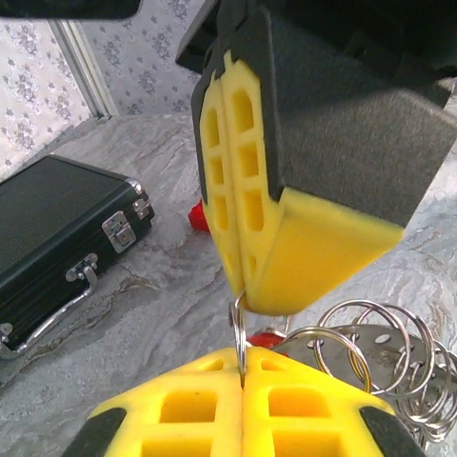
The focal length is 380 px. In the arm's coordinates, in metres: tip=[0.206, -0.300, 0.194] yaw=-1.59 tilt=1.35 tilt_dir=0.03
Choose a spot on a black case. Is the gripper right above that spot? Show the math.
Black case: at (13, 259)
Going straight down, the gripper lands: below the picture
Error right in the picture ≈ -0.229 m
Error up in the picture ≈ 0.192 m
Picture right, in the arm's axes = (cos(yaw), sin(yaw)) = (cos(-1.59), sin(-1.59)) = (-0.019, -1.000)
Picture up, in the arm's axes = (-sin(yaw), cos(yaw)) = (1.000, -0.019)
Move = error right × picture right + error up × picture up = -0.229 × (-0.019, -1.000) + 0.192 × (1.000, -0.019) = (0.196, 0.225) m
Target = tip + move = (0.206, -0.300) + (0.196, 0.225) = (0.402, -0.075) m
Length of the move = √(0.196² + 0.225²) = 0.298 m
Lined up (within 0.02 m)? 0.298 ≥ 0.02, so no
